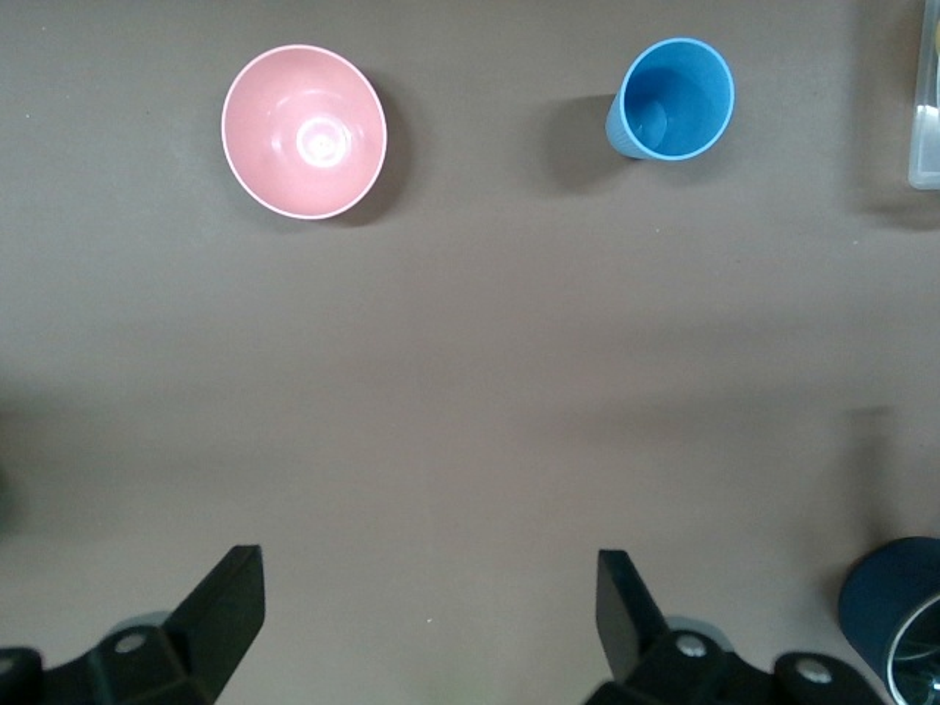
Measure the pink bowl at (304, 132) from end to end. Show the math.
Actual span ≈ 13.6 cm
Edge pixels: (304, 46), (304, 218)
Span in pixels = 218 - 46 = 172 px
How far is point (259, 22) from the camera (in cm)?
49.4
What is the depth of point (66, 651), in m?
0.64
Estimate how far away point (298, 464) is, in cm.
58.5
